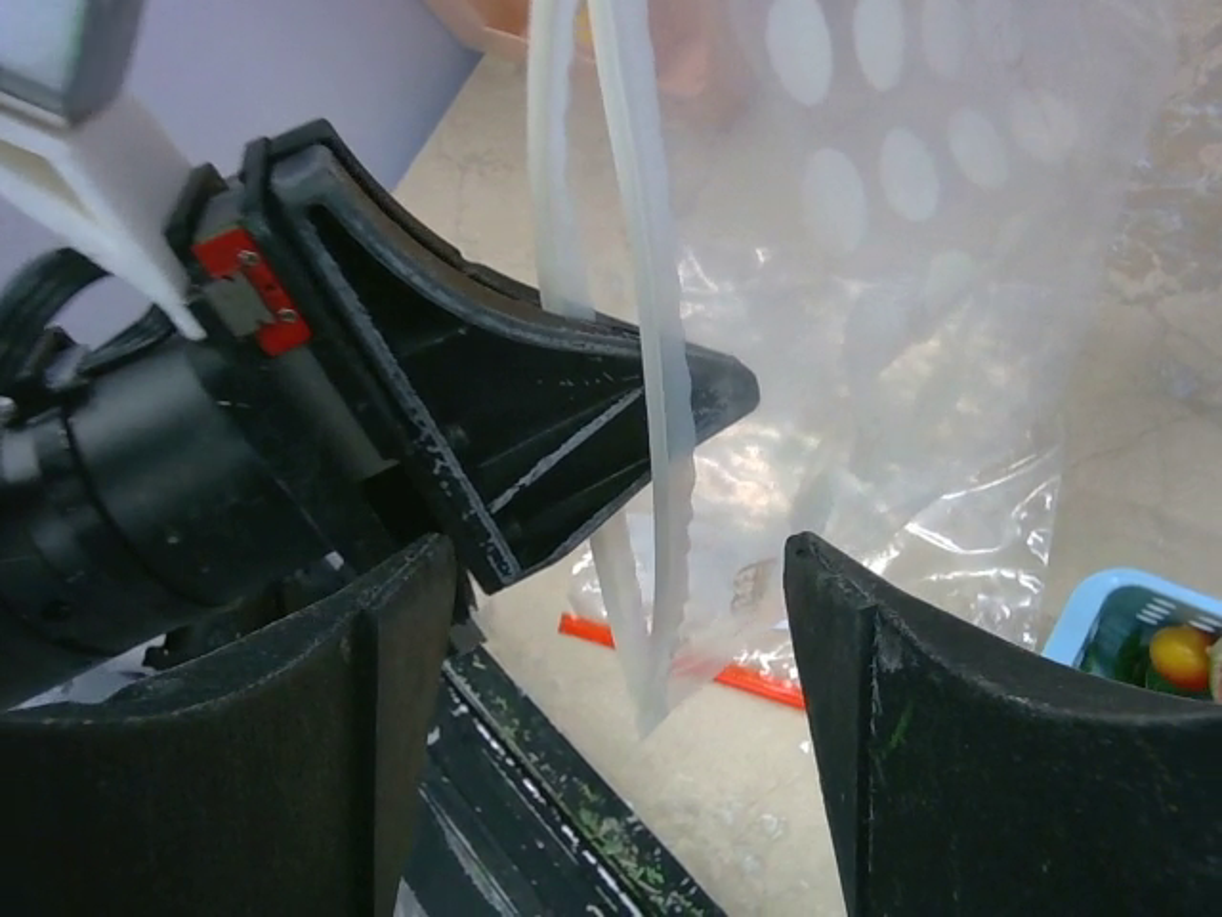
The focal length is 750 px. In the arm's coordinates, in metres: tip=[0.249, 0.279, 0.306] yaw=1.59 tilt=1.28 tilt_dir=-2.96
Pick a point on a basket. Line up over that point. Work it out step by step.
Basket: pixel (1121, 602)
Going straight down, the gripper lands at: (888, 665)
Error right in the picture ≈ 0.104 m
Error up in the picture ≈ 0.014 m
Picture right, in the arm's axes = (cos(yaw), sin(yaw)) = (cos(1.59), sin(1.59)) = (-0.019, 1.000)
Picture up, in the arm's axes = (-sin(yaw), cos(yaw)) = (-1.000, -0.019)
Move = error right · picture right + error up · picture up = 0.104 · (-0.019, 1.000) + 0.014 · (-1.000, -0.019) = (-0.016, 0.104) m
Goal = tip + move = (0.249, 0.279) + (-0.016, 0.104) = (0.233, 0.383) m
Length of the move = √((-0.016)² + 0.104²) = 0.105 m
Lined up before moving (within 0.02 m)? 0.105 ≥ 0.02, so no
